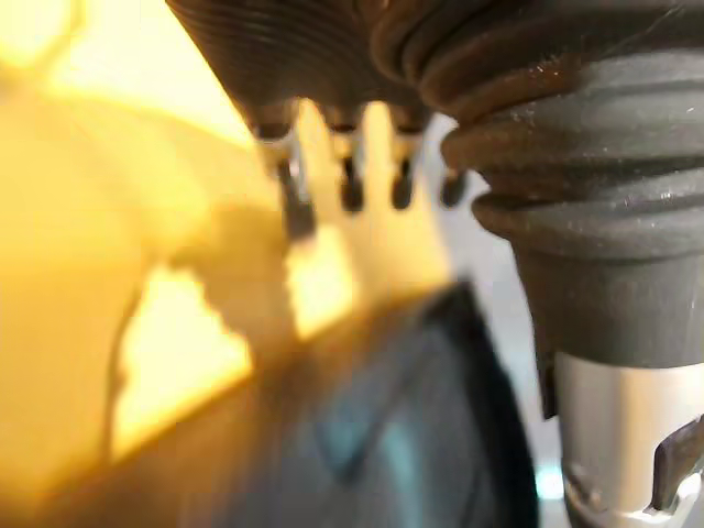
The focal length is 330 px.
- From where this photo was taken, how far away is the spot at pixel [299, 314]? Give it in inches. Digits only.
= 4.3
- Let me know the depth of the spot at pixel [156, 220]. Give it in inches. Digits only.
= 4.4
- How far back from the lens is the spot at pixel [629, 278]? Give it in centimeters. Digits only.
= 4.8
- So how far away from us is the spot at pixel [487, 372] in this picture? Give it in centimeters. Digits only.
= 13.0
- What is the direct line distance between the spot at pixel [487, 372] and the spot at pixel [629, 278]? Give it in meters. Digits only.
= 0.091
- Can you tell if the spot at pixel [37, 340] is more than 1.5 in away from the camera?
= Yep
